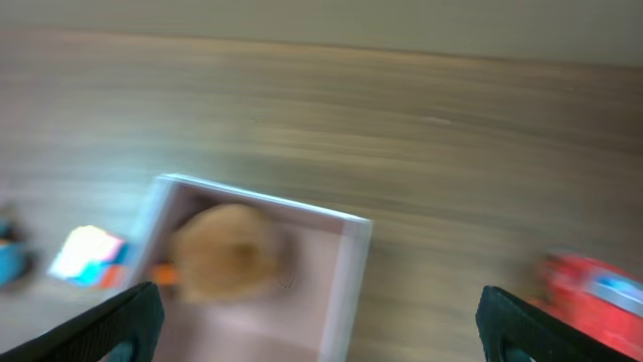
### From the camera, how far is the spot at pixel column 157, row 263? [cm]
The depth is 31.0 cm.

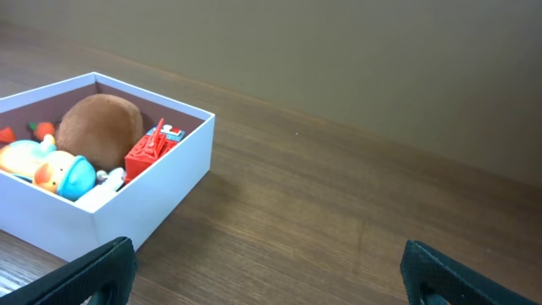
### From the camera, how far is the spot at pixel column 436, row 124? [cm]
The depth is 56.7 cm.

